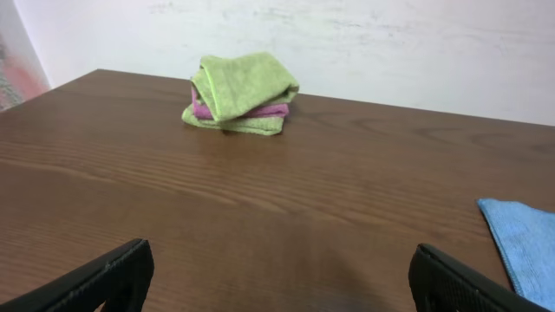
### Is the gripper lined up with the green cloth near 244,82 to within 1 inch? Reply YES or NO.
NO

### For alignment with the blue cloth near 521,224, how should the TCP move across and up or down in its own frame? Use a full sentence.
It's 11 inches to the right and 6 inches down in the gripper's frame.

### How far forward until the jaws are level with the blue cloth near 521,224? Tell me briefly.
Roughly 7 inches.

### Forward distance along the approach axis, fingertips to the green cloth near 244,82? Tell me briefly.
Close to 15 inches.

